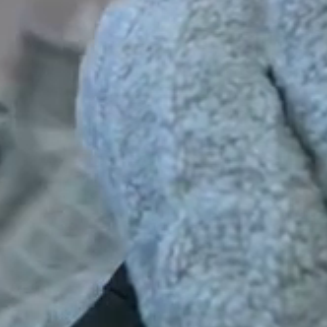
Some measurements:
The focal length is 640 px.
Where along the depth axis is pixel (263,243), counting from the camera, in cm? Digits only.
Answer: 6.2
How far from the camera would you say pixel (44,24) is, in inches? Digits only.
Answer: 10.1
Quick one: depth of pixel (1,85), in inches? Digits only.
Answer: 10.0
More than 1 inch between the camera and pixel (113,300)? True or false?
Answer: True.
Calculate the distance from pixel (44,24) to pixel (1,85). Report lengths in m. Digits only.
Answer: 0.030
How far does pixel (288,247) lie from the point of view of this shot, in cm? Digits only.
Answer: 6.1
